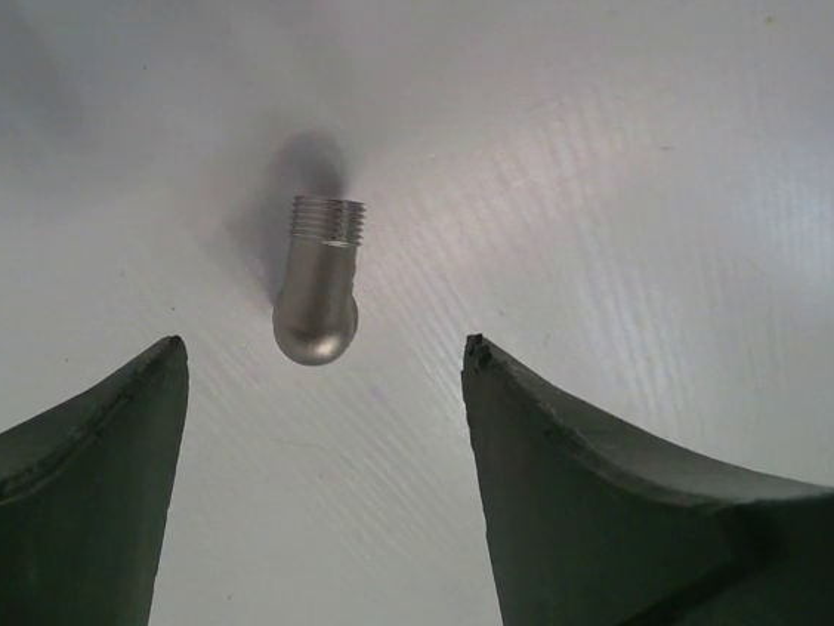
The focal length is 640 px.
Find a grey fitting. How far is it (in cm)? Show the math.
Position in the image: (317, 311)
Edges: (313, 365), (322, 196)
Size in the image = sqrt((322 - 313)^2 + (365 - 196)^2) = 169 px
Real size: about 4.5 cm
Distance from the camera = focal length * real size / size in the image = 640 * 4.5 / 169 = 17.0 cm
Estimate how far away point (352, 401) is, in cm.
22.3
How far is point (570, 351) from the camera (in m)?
0.225
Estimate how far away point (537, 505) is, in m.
0.093
